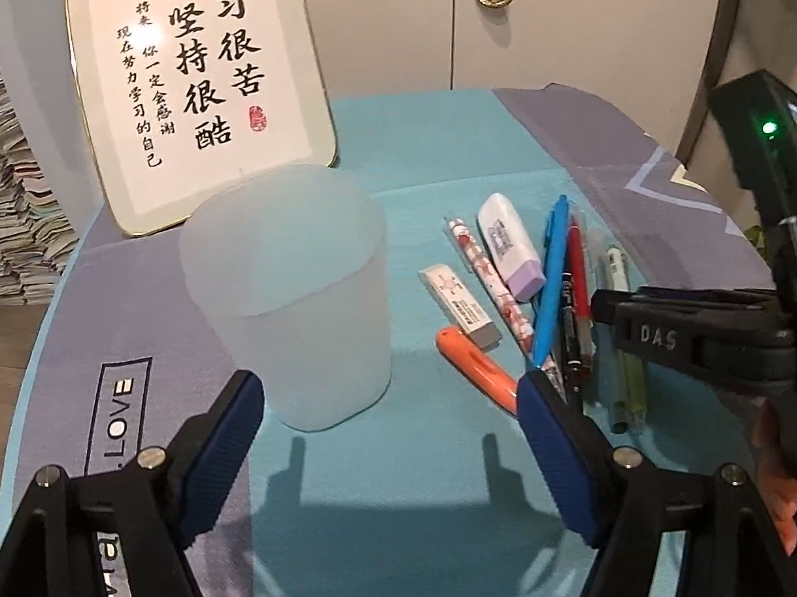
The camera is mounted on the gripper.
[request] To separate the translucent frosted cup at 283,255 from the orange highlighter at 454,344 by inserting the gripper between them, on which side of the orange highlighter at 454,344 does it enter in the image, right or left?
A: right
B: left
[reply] B
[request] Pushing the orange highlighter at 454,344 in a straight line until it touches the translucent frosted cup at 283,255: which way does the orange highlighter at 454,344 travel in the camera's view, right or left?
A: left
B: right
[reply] A
